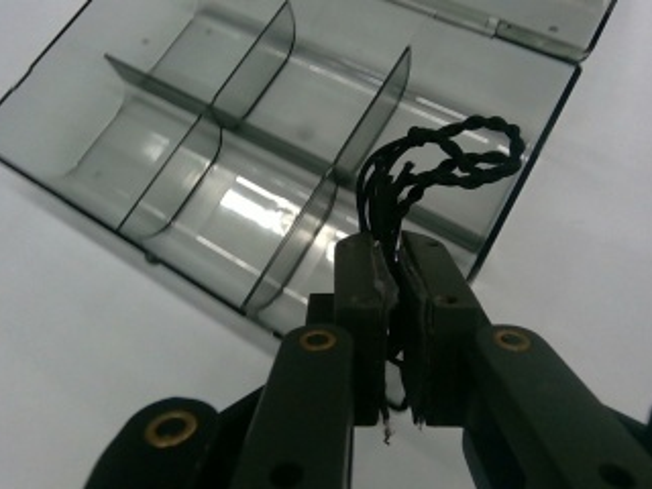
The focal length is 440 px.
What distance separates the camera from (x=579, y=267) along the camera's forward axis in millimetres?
162

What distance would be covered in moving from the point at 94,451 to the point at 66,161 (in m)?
0.127

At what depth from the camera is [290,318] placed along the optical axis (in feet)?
0.567

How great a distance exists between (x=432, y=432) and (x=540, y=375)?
10.2cm

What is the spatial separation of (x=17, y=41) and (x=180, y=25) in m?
0.093

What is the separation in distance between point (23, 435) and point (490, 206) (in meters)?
0.203

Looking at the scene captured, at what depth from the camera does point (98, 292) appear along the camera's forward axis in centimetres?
19.0

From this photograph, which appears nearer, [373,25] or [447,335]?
[447,335]

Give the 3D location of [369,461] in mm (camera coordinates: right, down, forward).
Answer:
(15, 76, 153)

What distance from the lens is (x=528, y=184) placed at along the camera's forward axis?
0.570 feet

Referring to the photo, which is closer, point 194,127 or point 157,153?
point 194,127

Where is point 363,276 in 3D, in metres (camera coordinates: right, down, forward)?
(0.008, 0.006, 0.088)

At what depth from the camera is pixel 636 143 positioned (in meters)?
0.173

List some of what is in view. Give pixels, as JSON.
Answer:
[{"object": "clear compartment box", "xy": [223, 153]}]

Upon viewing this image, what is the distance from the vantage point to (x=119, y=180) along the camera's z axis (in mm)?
205

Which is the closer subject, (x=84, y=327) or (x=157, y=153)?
(x=84, y=327)

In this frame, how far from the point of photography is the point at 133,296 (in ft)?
0.613

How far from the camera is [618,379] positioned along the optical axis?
0.149 meters
